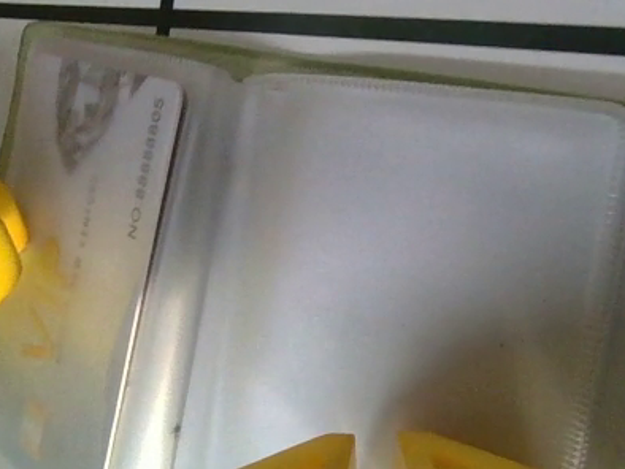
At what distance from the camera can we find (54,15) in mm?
152

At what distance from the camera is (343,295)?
0.096m

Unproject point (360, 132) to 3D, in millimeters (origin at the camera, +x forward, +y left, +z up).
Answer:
(94, -7, 15)

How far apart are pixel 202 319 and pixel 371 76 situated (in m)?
0.051

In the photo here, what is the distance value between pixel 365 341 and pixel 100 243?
54 millimetres

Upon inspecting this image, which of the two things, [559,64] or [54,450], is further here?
[54,450]

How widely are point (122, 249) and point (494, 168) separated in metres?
0.067

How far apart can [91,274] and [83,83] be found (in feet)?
0.123

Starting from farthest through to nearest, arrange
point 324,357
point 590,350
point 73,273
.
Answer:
point 73,273
point 324,357
point 590,350

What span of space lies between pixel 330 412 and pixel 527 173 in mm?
48

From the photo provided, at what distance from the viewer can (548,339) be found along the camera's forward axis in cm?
7.9

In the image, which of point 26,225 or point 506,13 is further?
point 26,225

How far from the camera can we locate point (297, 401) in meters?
0.101

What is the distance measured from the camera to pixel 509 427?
0.271 feet

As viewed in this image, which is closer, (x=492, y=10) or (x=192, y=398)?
(x=492, y=10)

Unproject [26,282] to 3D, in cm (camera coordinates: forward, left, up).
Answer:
(13.6, 6.0, -1.0)

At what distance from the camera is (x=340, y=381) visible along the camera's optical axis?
97 mm

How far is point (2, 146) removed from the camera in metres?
0.162

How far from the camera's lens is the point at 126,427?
11.3cm

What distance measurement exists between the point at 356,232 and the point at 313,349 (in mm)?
20

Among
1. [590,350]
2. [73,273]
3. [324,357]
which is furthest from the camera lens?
[73,273]

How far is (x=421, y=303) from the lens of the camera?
89 mm

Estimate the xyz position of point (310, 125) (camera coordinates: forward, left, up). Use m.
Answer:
(0.099, 0.000, 0.017)
